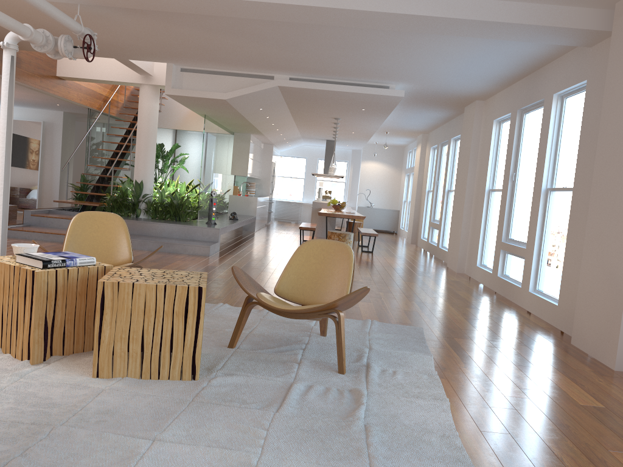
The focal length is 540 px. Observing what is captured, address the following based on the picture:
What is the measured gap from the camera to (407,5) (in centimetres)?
452

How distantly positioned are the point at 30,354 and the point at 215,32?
4146 mm

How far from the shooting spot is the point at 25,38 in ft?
15.8

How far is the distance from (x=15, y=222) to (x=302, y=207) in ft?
30.8

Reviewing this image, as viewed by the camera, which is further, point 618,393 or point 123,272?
point 618,393

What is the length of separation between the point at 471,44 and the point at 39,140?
1018cm

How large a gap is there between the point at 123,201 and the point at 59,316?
20.6 ft

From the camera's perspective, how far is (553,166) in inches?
227

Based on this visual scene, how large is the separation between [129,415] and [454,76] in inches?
233

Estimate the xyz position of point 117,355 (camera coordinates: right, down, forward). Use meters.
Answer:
(-1.02, 0.64, 2.83)

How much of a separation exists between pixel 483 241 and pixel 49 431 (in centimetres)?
678

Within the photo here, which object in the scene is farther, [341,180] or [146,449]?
[341,180]

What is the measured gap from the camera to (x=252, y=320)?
430cm

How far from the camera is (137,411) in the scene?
8.08ft

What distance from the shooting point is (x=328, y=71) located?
287 inches

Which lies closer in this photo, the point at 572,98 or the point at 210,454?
the point at 210,454

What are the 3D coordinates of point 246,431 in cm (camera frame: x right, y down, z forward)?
(-28, 87, 236)

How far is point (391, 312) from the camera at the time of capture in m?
5.12

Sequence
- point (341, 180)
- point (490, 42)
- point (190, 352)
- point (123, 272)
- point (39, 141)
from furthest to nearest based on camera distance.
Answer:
point (341, 180)
point (39, 141)
point (490, 42)
point (123, 272)
point (190, 352)

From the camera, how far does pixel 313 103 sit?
8915mm

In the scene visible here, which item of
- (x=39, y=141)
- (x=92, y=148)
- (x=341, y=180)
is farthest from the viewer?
(x=341, y=180)

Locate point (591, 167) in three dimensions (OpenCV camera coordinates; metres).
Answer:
(2.46, -0.58, 4.75)

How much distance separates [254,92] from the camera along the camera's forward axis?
7.75m
